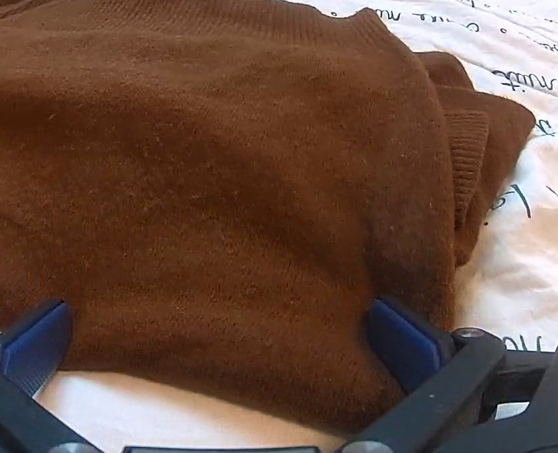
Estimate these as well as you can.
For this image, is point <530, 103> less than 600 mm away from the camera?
Yes.
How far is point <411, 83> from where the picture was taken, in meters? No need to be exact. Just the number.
0.22
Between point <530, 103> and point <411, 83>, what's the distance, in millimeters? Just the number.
89
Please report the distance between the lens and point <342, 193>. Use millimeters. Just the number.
176
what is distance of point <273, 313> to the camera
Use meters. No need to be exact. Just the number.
0.14
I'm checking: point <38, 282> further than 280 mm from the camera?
No.
